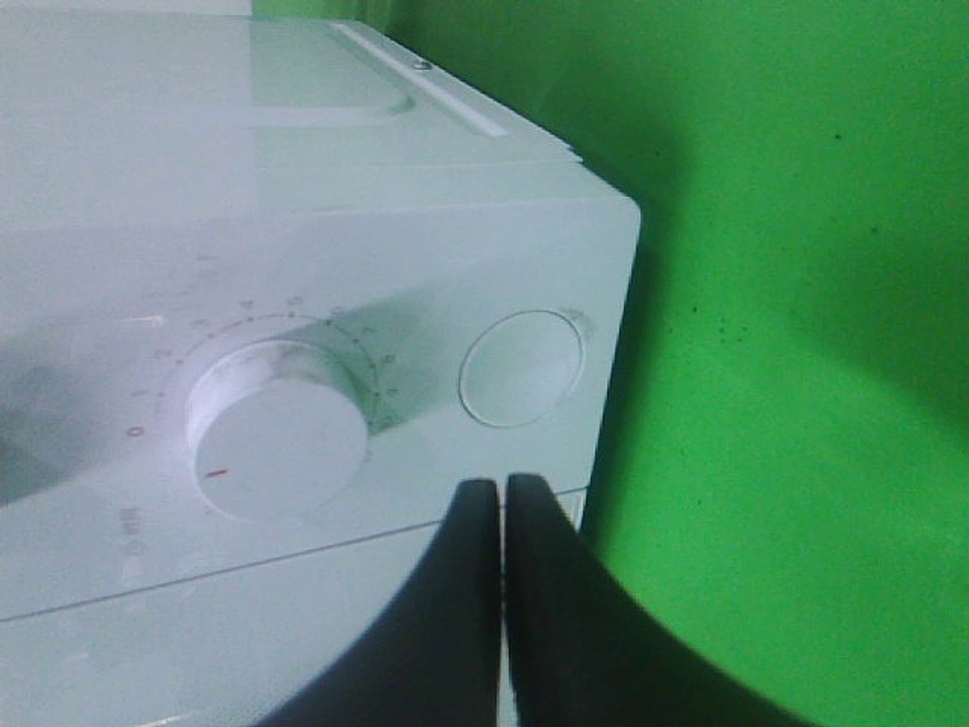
Looking at the picture, what's the actual width of the round button?
A. 0.034 metres B. 0.018 metres

A.

So how far away from us is the round button in this picture?
A. 0.041 metres B. 0.190 metres C. 0.088 metres

B.

